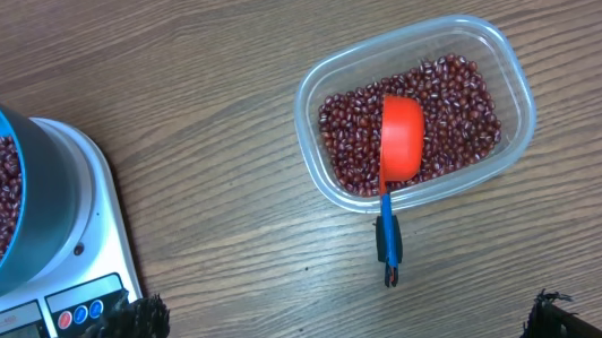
Suppose a fan blew on the scale at (48,311) from the side that faces away from the centre of the picture. Which way would it get pushed, right or left?
(A) left
(B) right
-> (B) right
Does a rightward nudge carry the bowl at (464,35) away from the centre or toward the centre of the image?
(A) away from the centre
(B) toward the centre
-> (A) away from the centre
